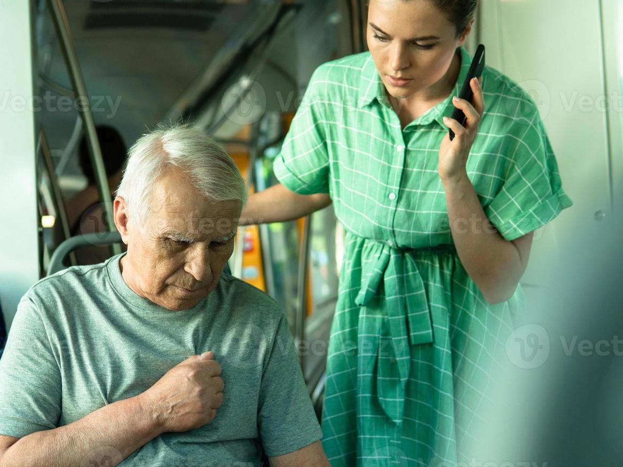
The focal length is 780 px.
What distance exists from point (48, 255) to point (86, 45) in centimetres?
539

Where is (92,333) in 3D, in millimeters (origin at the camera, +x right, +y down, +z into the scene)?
(-461, 211, 1613)

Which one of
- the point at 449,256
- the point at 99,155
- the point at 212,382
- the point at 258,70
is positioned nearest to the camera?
the point at 212,382

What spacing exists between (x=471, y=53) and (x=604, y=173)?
3.41 feet

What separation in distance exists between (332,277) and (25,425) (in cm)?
375

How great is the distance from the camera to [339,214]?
77.8 inches

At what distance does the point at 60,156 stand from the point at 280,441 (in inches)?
351

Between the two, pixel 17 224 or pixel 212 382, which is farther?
pixel 17 224

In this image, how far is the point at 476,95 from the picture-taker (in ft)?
5.56

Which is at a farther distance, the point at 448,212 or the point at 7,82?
the point at 7,82

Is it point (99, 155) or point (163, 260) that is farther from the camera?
point (99, 155)

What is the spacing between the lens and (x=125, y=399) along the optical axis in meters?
1.55

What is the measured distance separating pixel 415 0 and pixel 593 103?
100 centimetres

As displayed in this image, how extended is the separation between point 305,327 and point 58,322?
3.04m

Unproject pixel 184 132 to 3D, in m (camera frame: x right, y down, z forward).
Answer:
(-0.27, -0.22, 1.66)

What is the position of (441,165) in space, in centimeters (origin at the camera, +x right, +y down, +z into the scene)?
(28, -15, 168)

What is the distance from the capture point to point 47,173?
2.85 meters

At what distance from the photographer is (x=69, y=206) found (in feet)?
12.3

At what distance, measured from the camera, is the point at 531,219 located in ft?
5.92

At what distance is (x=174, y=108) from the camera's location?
844 centimetres

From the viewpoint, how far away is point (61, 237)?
3.15 meters

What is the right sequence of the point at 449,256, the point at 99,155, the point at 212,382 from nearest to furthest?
1. the point at 212,382
2. the point at 449,256
3. the point at 99,155

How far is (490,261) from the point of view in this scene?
5.87ft
